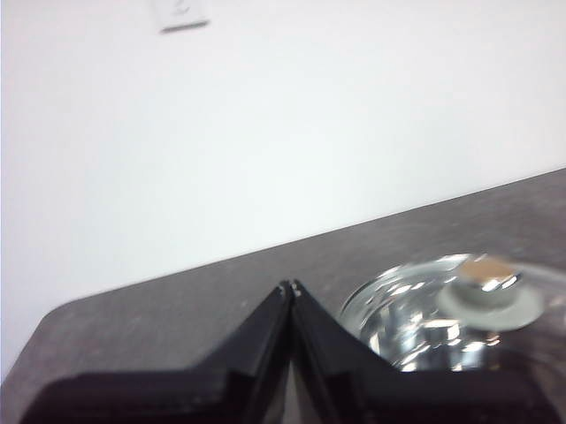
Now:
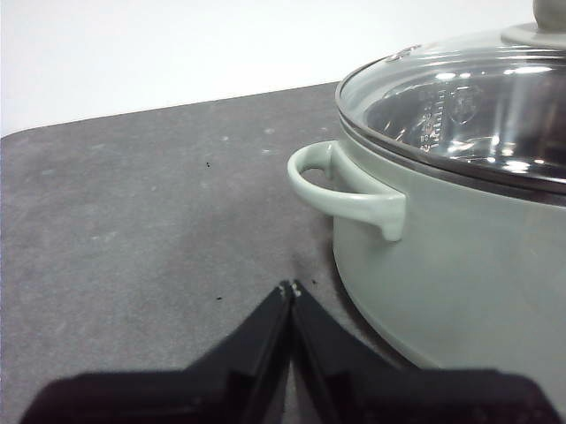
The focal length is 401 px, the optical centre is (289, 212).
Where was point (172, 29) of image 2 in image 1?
[192, 207]
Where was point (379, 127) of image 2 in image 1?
hidden
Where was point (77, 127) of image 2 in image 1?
[111, 295]
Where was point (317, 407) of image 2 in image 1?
on the gripper
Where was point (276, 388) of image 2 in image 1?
on the gripper
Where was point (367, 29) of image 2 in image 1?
[351, 187]
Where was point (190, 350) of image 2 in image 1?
out of view
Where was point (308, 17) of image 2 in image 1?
[301, 184]
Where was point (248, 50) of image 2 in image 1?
[254, 215]
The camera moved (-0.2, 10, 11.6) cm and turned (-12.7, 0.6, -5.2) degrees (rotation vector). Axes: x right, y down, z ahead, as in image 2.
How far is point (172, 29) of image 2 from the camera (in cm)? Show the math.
Match in image 1: (192, 207)
Lens distortion: small
With the camera's turn undone = (192, 207) rotated by (12.7, -0.6, 5.2) degrees = (190, 107)
Shift in y = 107 - 29 = 78 px
Pixels from centre = 107 - 212 = -105 px
Depth = (focal length × move down - pixels from centre × move ahead) / shift = (401 × 10 - (-105) × 11.6) / 78 = (4010 - (-1218)) / 78 = 5228 / 78 = 67.0 cm
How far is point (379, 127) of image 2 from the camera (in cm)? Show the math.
Match in image 1: hidden, so can't triangulate
Depth ≈ 26.1 cm
